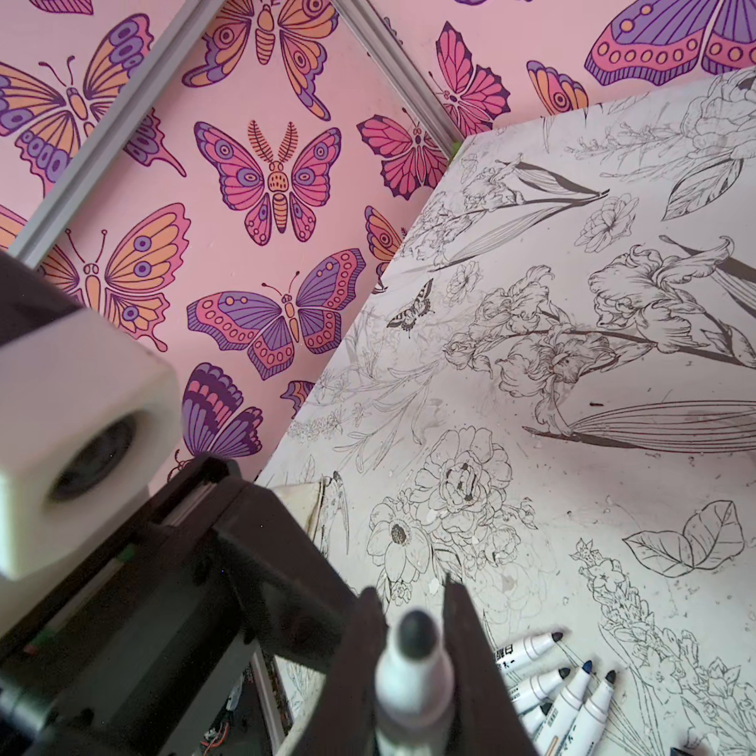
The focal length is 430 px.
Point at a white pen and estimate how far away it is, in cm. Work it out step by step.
Pixel: (413, 681)
Endpoints: (374, 681), (455, 681)
Size in pixels = 455 - 374 = 81 px
True size ≈ 1.2 cm
Distance from the camera = focal length × true size / size in pixels = 430 × 1.2 / 81 = 6.4 cm
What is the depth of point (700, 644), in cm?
23.1
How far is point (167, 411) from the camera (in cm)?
8.2
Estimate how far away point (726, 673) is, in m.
0.219
